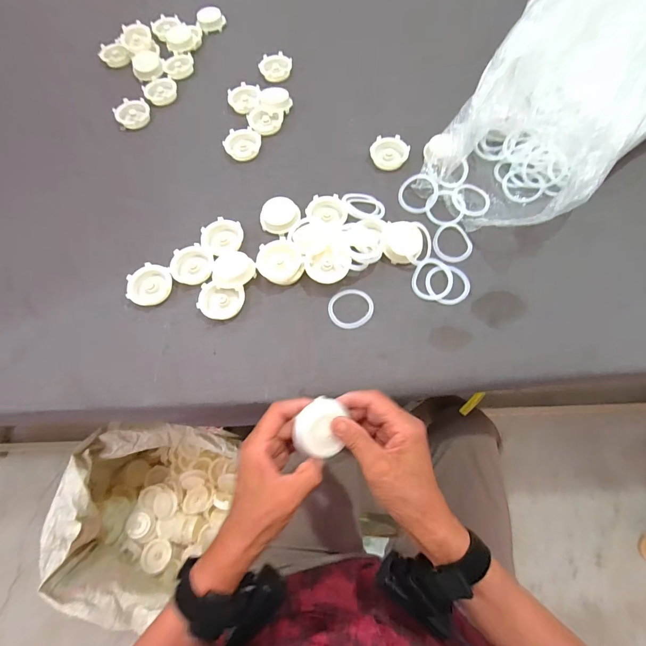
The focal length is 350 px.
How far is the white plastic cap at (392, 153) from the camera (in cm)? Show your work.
Edges: (369, 152), (409, 152)
Physical span ≈ 6.4 cm
Apparent span = 409 - 369 = 40 px
Distance = focal length · physical span / apparent span = 350 · 6.4 / 40 = 56.0 cm
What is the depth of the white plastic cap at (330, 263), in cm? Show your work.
Edges: (304, 262), (351, 262)
Physical span ≈ 6.2 cm
Apparent span = 351 - 304 = 47 px
Distance = focal length · physical span / apparent span = 350 · 6.2 / 47 = 46.2 cm
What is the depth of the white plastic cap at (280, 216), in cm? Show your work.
Edges: (259, 216), (301, 216)
Physical span ≈ 6.0 cm
Apparent span = 301 - 259 = 42 px
Distance = focal length · physical span / apparent span = 350 · 6.0 / 42 = 50.0 cm
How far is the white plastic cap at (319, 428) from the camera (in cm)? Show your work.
Edges: (321, 396), (321, 459)
Physical span ≈ 6.3 cm
Apparent span = 459 - 396 = 63 px
Distance = focal length · physical span / apparent span = 350 · 6.3 / 63 = 35.0 cm
